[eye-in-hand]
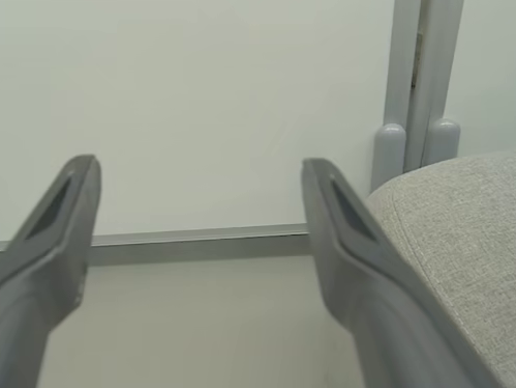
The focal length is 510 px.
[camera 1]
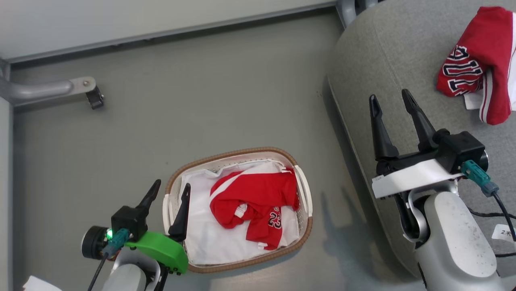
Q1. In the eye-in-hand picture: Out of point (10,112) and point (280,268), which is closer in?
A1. point (10,112)

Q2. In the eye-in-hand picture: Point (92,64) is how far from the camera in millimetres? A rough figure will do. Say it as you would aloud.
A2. five hundred ninety-nine millimetres

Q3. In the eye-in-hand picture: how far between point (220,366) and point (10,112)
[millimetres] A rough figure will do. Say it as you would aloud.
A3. four hundred twenty-four millimetres

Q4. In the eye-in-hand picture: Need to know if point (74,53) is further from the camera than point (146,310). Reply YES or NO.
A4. NO

